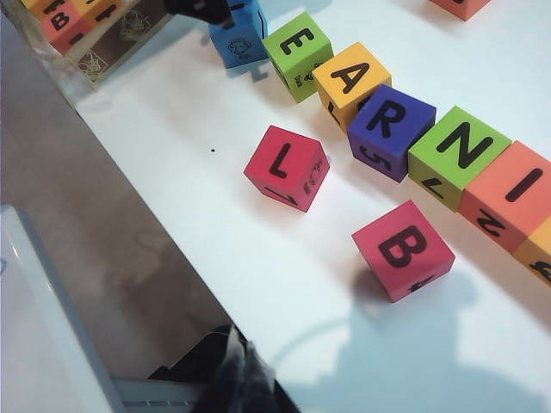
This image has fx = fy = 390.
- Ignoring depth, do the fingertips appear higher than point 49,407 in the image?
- Yes.
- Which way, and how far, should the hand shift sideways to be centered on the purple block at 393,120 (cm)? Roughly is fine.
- 9cm to the right, approximately.
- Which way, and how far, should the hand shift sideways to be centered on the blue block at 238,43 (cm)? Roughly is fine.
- 4cm to the left, approximately.
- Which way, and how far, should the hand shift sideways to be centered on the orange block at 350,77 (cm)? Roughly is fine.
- 6cm to the right, approximately.
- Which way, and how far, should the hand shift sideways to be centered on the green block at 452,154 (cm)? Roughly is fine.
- 13cm to the right, approximately.
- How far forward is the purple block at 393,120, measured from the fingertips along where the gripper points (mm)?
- 240mm.
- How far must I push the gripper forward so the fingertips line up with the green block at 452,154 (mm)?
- I'd say 205mm.
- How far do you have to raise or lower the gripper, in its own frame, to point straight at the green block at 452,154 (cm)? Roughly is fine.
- Shift 4cm down.
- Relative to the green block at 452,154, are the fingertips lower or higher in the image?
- The fingertips are lower in the image.
